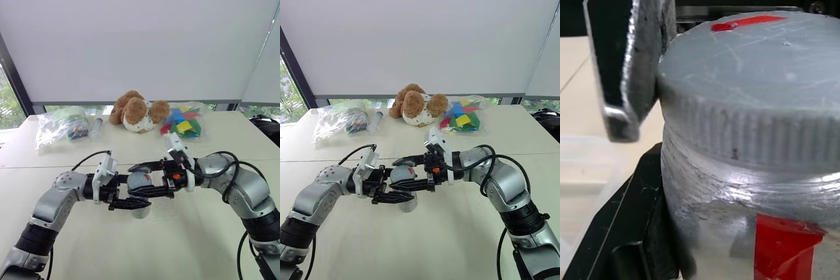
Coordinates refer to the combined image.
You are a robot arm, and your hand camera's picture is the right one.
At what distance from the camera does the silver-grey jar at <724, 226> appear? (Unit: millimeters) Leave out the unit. 60
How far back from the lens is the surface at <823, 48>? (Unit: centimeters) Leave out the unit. 5.9
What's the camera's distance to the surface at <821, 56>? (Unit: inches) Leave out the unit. 2.2
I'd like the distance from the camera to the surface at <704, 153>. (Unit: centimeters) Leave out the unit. 5.6
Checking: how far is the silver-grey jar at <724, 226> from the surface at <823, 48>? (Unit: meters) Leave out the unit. 0.038
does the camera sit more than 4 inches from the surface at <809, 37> no
